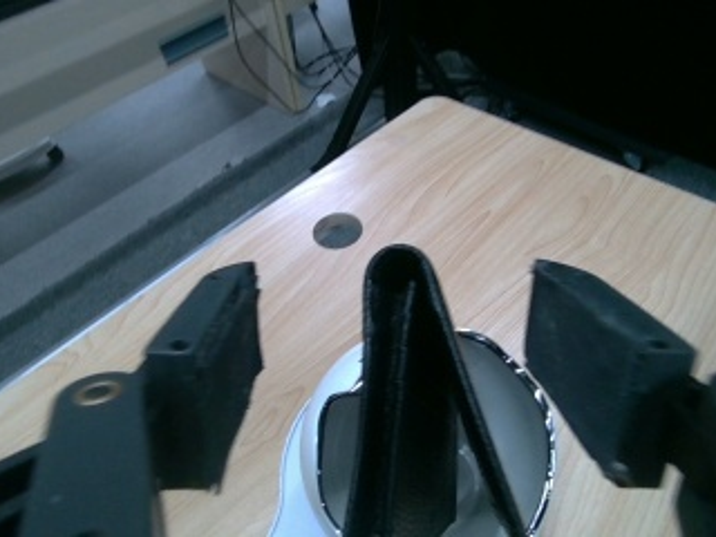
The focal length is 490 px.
Which sits in front relative to the camera, the point at (142, 50) or the point at (558, 106)? Tell me briefly. Going with the point at (142, 50).
Which sits in front relative to the camera, the point at (95, 229) or the point at (654, 381)? Tell me briefly. Going with the point at (654, 381).
Which sits in front relative to the camera, the point at (81, 372) or the point at (334, 175)? Tell me briefly. Going with the point at (81, 372).
Judging from the image, how far is the point at (95, 229) from the point at (334, 175)? Report lengths in metres. A rough figure will do. Tell me briefly. 1.2 m or so.
Depth reading at the point at (233, 144)? Report lengths in metres. A rough figure will do. Tell me briefly. 1.6 m.
